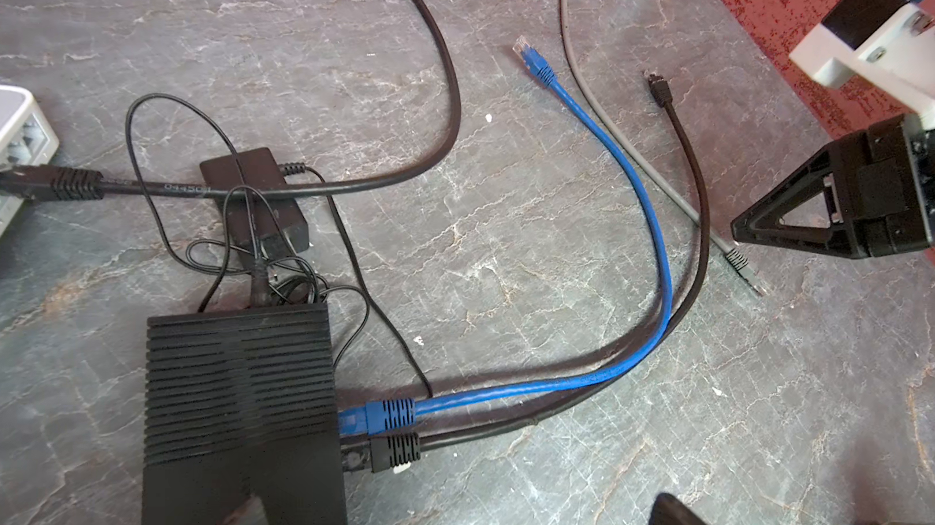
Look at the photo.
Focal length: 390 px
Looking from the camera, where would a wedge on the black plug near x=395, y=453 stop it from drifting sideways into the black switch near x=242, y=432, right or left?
left
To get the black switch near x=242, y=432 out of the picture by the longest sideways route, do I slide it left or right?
right
